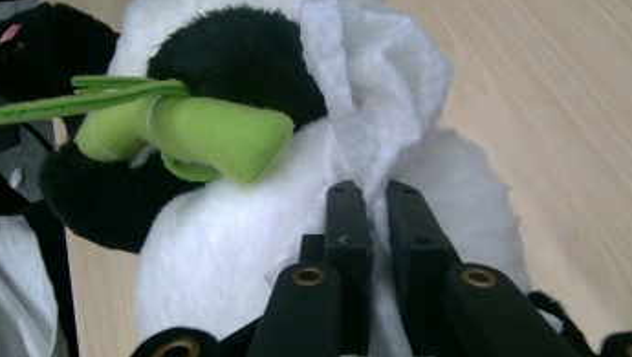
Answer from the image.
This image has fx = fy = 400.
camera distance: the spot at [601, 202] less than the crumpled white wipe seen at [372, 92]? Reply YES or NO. NO.
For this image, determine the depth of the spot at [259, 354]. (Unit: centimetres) It's roughly 5.3 cm from the lens.
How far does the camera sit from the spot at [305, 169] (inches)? Maybe 4.5 in.
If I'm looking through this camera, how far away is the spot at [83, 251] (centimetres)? Somewhere near 22.5 cm.
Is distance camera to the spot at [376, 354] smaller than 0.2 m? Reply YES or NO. YES.
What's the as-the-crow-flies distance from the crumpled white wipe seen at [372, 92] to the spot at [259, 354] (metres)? Somewhere around 0.078 m.
